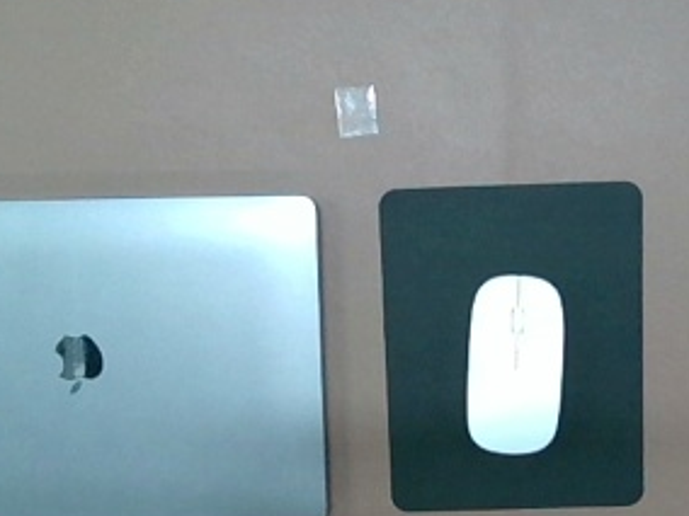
1. Which do you think is wider in real life, the white mouse or the silver laptop?
[A] the silver laptop
[B] the white mouse
A
2. Express, in the camera's frame, the shift needed to bring the white mouse at pixel (515, 313) to the location of the silver laptop at pixel (105, 362): left/right, up/down, forward/back.
[A] left: 25.9 centimeters, up: 3.0 centimeters, forward: 0.0 centimeters
[B] right: 25.9 centimeters, down: 3.0 centimeters, forward: 0.0 centimeters
[C] right: 25.9 centimeters, up: 3.0 centimeters, forward: 0.0 centimeters
[D] left: 25.9 centimeters, down: 3.0 centimeters, forward: 0.0 centimeters
D
